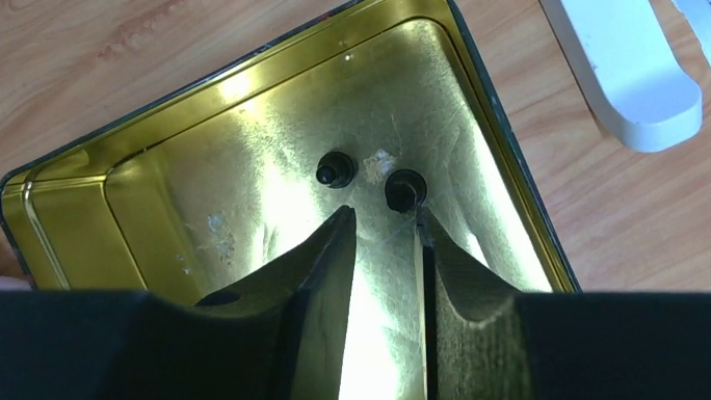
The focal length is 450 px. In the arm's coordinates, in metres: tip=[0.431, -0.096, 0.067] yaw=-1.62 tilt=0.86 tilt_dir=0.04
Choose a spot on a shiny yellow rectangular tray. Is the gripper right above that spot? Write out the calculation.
Shiny yellow rectangular tray: pixel (175, 198)
Going straight down, the gripper lands at: (395, 207)
Error right in the picture ≈ -0.100 m
Error up in the picture ≈ 0.001 m
Picture right, in the arm's axes = (cos(yaw), sin(yaw)) = (cos(-1.62), sin(-1.62)) = (-0.049, -0.999)
Picture up, in the arm's axes = (-sin(yaw), cos(yaw)) = (0.999, -0.049)
Move = error right * picture right + error up * picture up = -0.100 * (-0.049, -0.999) + 0.001 * (0.999, -0.049) = (0.006, 0.100) m
Target = tip + move = (0.431, -0.096) + (0.006, 0.100) = (0.437, 0.004) m
Distance to move = sqrt(0.006^2 + 0.100^2) = 0.100 m
Lined up (within 0.02 m)? 0.100 >= 0.02, so no
